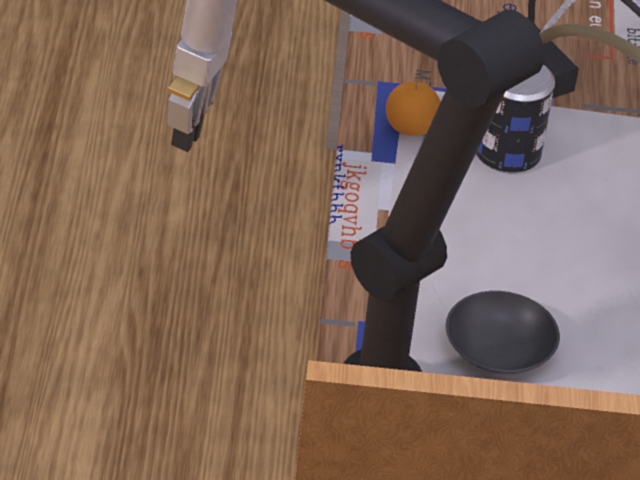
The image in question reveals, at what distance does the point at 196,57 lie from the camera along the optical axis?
237.2 cm

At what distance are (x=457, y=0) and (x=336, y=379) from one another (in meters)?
1.165

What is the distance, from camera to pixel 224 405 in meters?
3.440

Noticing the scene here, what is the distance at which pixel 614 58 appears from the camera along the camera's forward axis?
2848mm

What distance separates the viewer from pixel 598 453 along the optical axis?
184.5 centimetres

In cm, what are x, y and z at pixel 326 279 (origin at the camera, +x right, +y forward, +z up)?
(0.7, 254.0, -4.1)

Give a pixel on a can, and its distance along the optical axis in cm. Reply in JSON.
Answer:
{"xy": [519, 126], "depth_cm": 263.4}

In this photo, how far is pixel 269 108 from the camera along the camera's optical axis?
392.0 centimetres

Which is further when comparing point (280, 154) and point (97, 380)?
point (280, 154)

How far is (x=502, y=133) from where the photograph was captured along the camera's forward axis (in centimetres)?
264.4

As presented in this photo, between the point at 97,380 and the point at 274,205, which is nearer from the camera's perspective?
the point at 97,380

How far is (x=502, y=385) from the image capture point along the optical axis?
182.5 centimetres

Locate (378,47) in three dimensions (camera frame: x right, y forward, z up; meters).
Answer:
(0.067, 2.829, 0.220)

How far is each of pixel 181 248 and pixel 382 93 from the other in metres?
0.956

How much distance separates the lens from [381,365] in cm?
235.8

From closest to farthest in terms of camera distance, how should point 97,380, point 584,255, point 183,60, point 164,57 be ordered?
point 183,60, point 584,255, point 97,380, point 164,57

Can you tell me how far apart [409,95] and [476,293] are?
11.16 inches

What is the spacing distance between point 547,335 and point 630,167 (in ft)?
1.007
